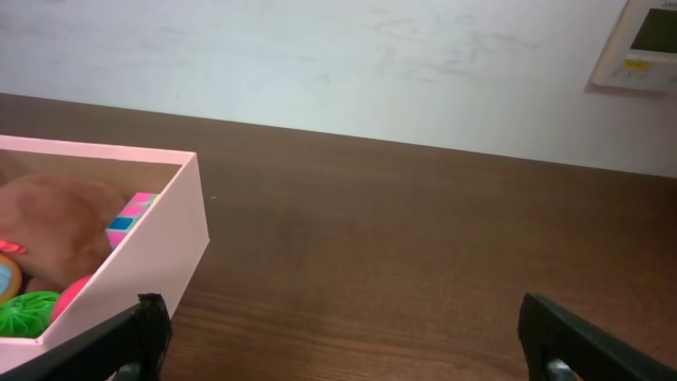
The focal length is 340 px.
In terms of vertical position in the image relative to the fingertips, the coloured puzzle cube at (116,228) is further up.
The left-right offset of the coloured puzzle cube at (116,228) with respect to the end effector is 183 millimeters left.
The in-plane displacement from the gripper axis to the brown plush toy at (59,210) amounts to 224 millimeters left and 58 millimeters down.
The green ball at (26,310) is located 263 millimeters from the end effector's fingertips.
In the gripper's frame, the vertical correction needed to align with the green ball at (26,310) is 105 millimeters down.
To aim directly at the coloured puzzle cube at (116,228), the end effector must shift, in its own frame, down.
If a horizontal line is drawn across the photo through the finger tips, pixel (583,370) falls below it.
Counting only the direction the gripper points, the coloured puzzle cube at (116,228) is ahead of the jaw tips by 171 millimeters.
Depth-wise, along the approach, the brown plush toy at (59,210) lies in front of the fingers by 169 millimeters.
